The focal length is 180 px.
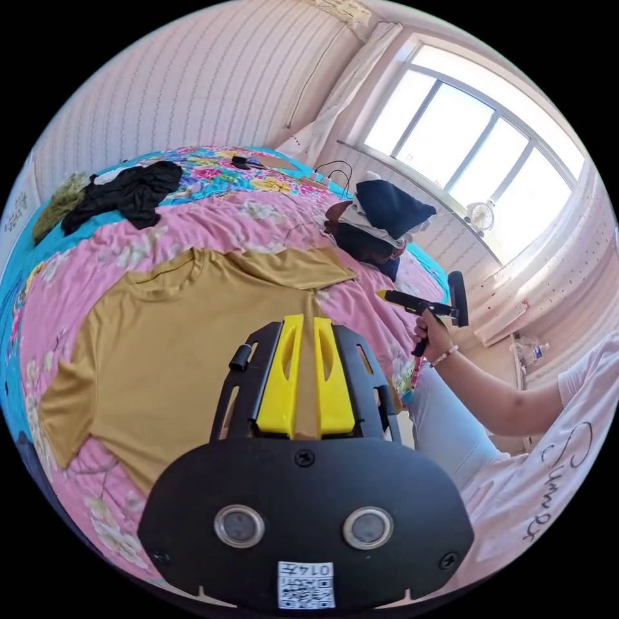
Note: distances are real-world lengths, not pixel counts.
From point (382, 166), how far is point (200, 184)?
1772 mm

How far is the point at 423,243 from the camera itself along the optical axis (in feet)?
5.135

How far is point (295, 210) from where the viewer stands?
28.49 inches

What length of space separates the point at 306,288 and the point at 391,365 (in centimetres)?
30.9

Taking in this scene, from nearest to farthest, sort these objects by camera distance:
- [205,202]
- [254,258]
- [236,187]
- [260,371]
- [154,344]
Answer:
[260,371] → [154,344] → [254,258] → [205,202] → [236,187]

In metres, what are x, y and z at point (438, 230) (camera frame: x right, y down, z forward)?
(1.228, -0.822, 1.397)

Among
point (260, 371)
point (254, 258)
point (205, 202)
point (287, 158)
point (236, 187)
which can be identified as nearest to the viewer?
point (260, 371)

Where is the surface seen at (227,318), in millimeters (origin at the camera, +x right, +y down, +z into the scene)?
(-179, 6, 362)

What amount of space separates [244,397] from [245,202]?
0.762 metres

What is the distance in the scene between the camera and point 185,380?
0.259 meters

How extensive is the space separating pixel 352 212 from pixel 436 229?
1.374 m

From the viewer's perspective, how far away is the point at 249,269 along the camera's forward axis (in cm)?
45.3

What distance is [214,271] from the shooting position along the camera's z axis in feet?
1.367

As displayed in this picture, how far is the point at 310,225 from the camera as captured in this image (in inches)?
26.78

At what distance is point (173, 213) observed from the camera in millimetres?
469

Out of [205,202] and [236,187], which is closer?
[205,202]

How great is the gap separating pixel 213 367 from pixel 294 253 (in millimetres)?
408

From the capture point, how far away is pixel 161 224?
15.89 inches

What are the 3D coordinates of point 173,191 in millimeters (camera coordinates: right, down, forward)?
(-630, -561, 556)

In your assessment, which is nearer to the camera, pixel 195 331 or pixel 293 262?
pixel 195 331

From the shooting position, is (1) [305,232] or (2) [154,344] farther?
(1) [305,232]

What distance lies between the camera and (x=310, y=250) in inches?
23.37

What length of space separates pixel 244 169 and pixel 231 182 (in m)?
0.296
